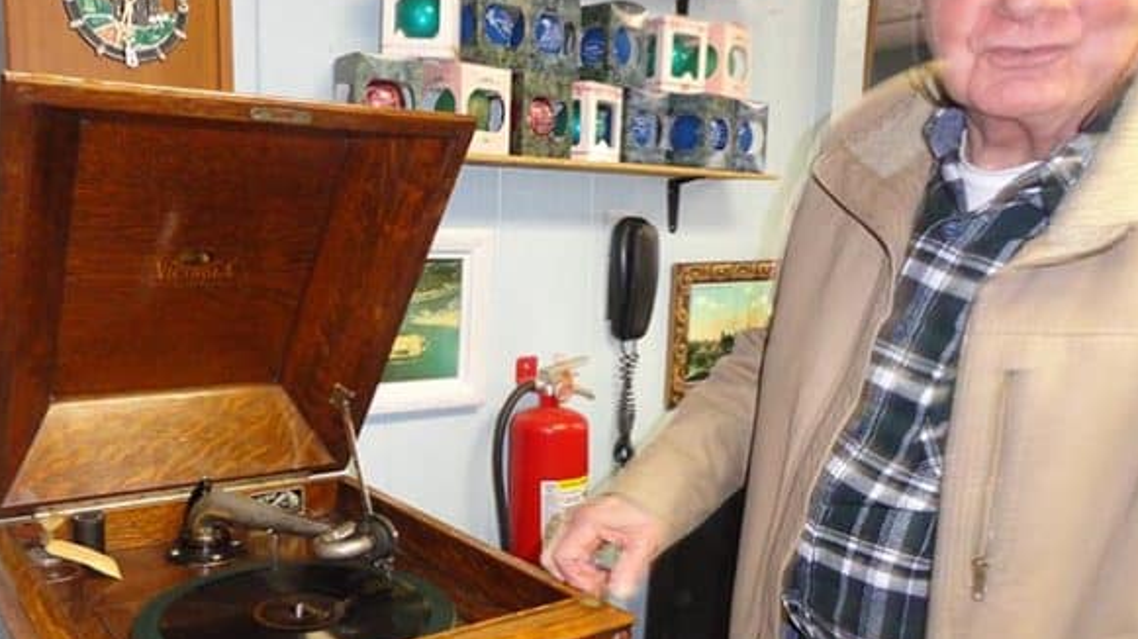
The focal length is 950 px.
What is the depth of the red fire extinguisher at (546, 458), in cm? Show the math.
Edge pixels: (537, 357), (537, 563)
Real size ≈ 39.5 cm
Apparent size = 563 − 357 = 206 px
Depth = focal length × real size / apparent size = 950 × 39.5 / 206 = 182.2 cm
